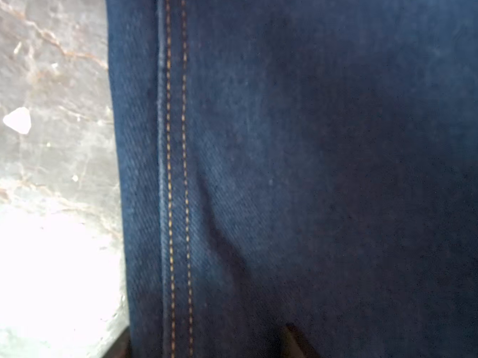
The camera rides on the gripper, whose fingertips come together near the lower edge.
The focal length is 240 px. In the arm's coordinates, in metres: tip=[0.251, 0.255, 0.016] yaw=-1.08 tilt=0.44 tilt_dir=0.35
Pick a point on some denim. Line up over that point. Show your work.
Denim: pixel (336, 131)
Where the gripper would land: (203, 340)
Error right in the picture ≈ 0.055 m
Error up in the picture ≈ 0.078 m
Picture right, in the arm's axes = (cos(yaw), sin(yaw)) = (cos(-1.08), sin(-1.08)) = (0.471, -0.882)
Picture up, in the arm's axes = (-sin(yaw), cos(yaw)) = (0.882, 0.471)
Move = error right × picture right + error up × picture up = 0.055 × (0.471, -0.882) + 0.078 × (0.882, 0.471) = (0.095, -0.012) m
New position = tip + move = (0.251, 0.255) + (0.095, -0.012) = (0.346, 0.243) m
Length of the move = √(0.095² + (-0.012)²) = 0.096 m
Lined up before moving (within 0.02 m)? 0.096 ≥ 0.02, so no
